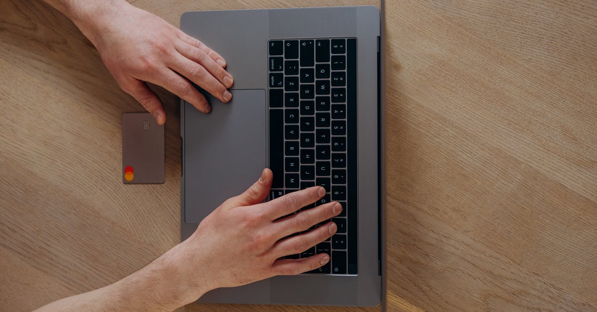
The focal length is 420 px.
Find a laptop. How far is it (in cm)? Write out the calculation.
Location: (295, 138)
Edges: (275, 9), (316, 303)
Apparent size = sqrt((316 - 275)^2 + (303 - 9)^2) = 297 px
Real size ≈ 34.5 cm
Distance from the camera = focal length * real size / apparent size = 420 * 34.5 / 297 = 48.8 cm
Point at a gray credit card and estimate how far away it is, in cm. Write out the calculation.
Location: (142, 149)
Edges: (139, 113), (145, 183)
Apparent size = sqrt((145 - 139)^2 + (183 - 113)^2) = 70 px
Real size ≈ 8.8 cm
Distance from the camera = focal length * real size / apparent size = 420 * 8.8 / 70 = 52.8 cm
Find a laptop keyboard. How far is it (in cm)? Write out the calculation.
Location: (316, 133)
Edges: (305, 40), (334, 273)
Apparent size = sqrt((334 - 305)^2 + (273 - 40)^2) = 235 px
Real size ≈ 27.1 cm
Distance from the camera = focal length * real size / apparent size = 420 * 27.1 / 235 = 48.4 cm
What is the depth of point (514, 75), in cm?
49.0
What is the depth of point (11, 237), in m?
0.530
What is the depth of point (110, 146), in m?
0.526
